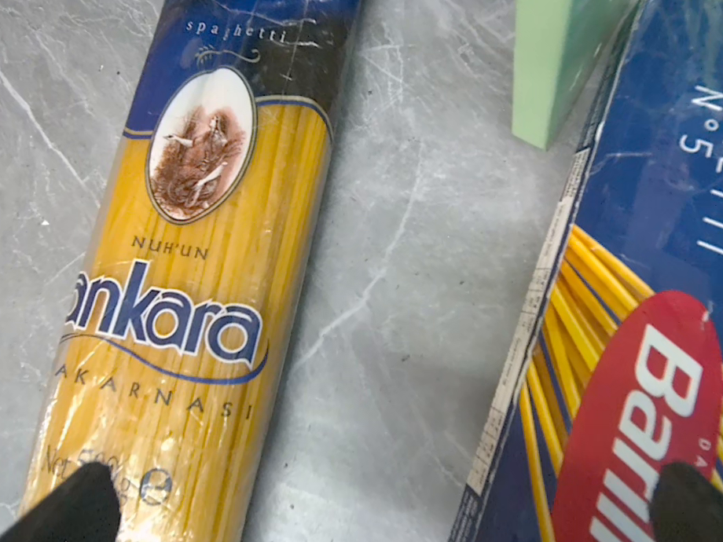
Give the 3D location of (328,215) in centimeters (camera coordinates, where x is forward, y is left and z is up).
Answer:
(20.3, 1.2, 2.1)

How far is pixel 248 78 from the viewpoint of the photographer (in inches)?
7.36

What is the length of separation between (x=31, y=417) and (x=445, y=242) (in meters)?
0.17

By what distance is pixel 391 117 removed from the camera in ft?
0.67

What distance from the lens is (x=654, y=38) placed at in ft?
0.49

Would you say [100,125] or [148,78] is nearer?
[148,78]

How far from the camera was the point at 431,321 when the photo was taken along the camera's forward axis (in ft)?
0.62

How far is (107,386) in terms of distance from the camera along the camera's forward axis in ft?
0.58

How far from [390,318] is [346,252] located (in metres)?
0.03

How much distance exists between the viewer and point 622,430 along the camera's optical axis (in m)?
0.13

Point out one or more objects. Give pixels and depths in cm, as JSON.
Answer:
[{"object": "dark blue Barilla box", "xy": [717, 262], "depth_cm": 13.4}]

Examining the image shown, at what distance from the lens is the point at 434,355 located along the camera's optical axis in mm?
186

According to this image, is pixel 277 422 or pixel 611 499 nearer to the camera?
pixel 611 499

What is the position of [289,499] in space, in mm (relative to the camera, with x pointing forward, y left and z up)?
(191, 23, -70)

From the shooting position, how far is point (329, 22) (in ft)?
0.62

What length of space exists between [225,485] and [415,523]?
0.06 meters

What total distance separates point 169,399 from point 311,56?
0.12m

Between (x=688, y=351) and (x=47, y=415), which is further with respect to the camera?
(x=47, y=415)
